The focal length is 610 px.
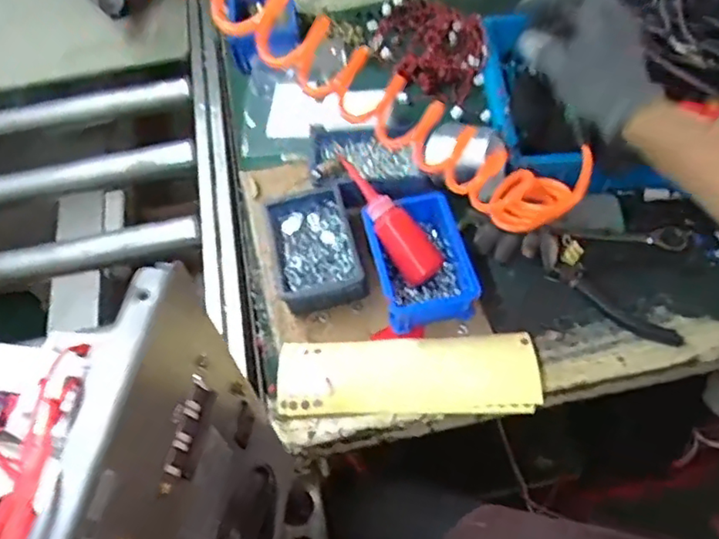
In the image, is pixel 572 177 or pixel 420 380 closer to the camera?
pixel 420 380

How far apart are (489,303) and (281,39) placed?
0.504 m

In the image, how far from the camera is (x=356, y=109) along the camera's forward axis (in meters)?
0.866

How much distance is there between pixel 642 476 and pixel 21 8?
1321 mm

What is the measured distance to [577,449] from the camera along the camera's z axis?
3.151 ft

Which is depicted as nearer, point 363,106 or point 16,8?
point 363,106

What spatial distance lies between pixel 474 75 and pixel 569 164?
8.99 inches

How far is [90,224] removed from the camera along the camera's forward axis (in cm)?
118.5

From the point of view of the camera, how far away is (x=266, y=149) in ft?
2.755

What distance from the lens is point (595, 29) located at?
1.721 feet

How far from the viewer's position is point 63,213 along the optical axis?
1167 millimetres

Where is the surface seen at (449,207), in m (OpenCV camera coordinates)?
(0.106, -0.074, 0.725)

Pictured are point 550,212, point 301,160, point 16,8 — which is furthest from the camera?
point 16,8

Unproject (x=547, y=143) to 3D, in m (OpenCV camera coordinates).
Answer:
(0.222, -0.149, 0.728)

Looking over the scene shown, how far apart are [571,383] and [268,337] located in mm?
330

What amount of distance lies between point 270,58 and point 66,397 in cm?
33.7

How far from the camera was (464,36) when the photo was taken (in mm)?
859

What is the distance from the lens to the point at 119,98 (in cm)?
102.6

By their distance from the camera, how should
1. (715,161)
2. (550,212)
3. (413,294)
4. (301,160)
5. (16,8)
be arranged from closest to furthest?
(715,161), (550,212), (413,294), (301,160), (16,8)

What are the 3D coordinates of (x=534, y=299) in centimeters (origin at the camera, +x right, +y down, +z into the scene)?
(19.7, 3.4, 68.9)

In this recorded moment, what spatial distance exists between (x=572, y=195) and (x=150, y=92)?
2.358 feet

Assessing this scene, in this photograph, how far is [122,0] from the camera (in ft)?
3.223

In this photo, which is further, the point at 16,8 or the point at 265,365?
the point at 16,8
